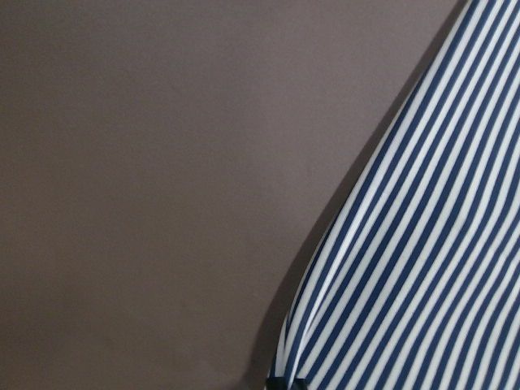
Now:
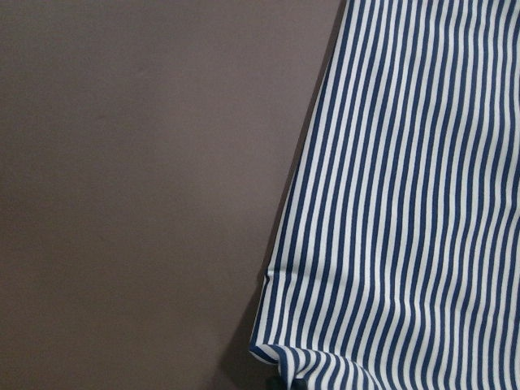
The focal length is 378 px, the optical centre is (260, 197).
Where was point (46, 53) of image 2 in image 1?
out of view
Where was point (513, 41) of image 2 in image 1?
out of view
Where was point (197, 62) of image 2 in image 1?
out of view
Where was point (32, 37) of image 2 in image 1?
out of view
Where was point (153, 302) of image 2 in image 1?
[209, 179]
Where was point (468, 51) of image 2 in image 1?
out of view
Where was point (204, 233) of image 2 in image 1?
[289, 117]
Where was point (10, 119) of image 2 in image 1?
out of view
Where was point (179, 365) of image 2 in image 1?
[219, 259]
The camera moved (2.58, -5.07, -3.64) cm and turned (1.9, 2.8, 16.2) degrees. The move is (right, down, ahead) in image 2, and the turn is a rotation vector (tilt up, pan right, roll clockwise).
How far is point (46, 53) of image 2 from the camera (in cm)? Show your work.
Match in image 1: out of view, so can't triangulate
Estimated depth: about 21.1 cm
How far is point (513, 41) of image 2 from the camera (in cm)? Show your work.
Match in image 1: out of view, so can't triangulate
Estimated depth: about 22.7 cm
